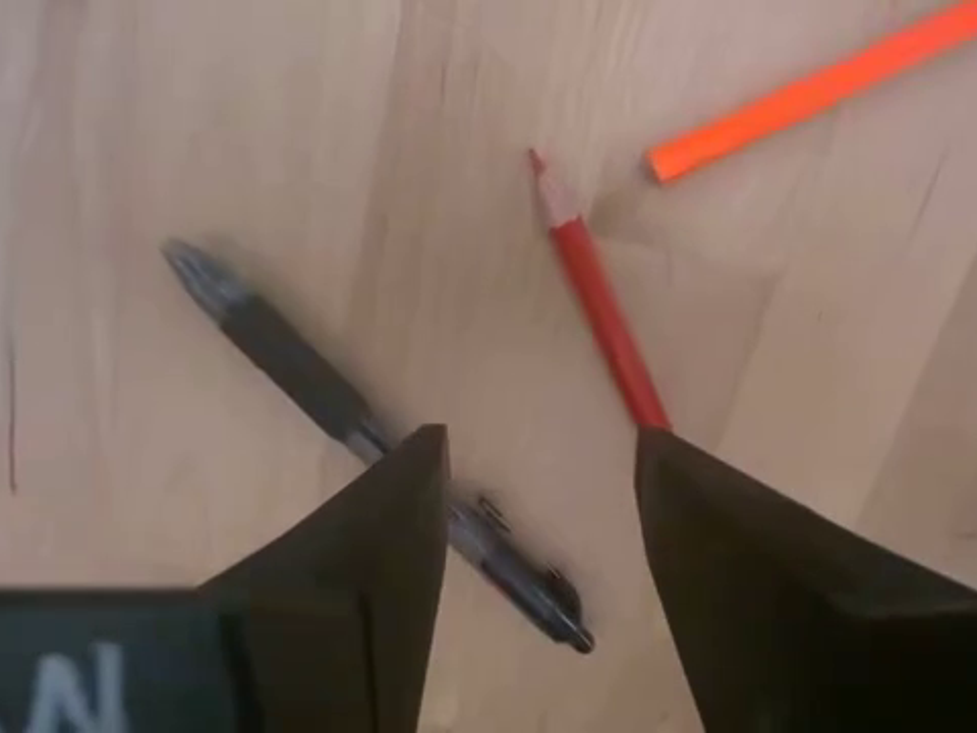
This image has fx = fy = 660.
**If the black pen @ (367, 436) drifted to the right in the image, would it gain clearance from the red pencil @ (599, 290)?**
no

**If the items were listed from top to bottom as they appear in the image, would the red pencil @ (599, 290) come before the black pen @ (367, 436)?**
yes

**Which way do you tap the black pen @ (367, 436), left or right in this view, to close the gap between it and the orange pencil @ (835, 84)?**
right

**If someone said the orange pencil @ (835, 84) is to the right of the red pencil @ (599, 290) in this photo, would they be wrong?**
no

